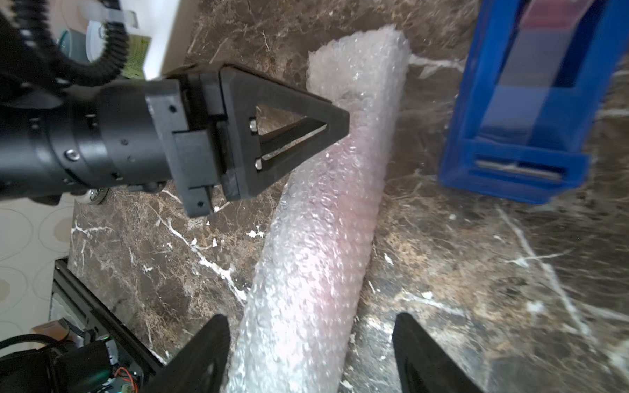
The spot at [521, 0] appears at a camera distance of eleven centimetres.
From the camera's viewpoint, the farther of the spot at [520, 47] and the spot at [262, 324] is the spot at [262, 324].
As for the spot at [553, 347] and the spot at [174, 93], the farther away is the spot at [553, 347].
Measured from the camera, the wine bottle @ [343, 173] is sixteen centimetres away.
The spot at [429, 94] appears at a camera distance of eighteen centimetres.
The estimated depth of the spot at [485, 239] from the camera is sixteen centimetres.
